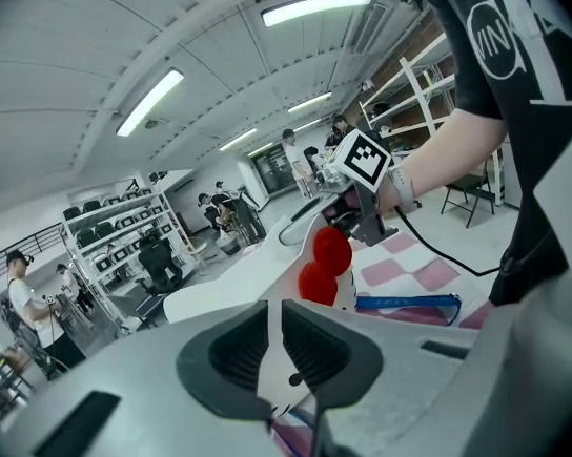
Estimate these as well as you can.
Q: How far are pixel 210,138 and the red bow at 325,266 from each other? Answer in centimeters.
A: 506
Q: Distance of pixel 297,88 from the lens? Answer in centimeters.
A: 321
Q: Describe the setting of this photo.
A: An indoor workshop or lab
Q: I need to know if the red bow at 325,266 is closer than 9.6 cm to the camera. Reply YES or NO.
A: NO
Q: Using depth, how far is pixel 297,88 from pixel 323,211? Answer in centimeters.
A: 461
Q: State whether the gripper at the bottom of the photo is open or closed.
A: The gripper looks nearly closed, with just a narrow gap between its fingers.
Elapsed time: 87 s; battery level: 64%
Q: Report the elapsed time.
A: The elapsed time is 87 s.
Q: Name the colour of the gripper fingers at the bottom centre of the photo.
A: Black
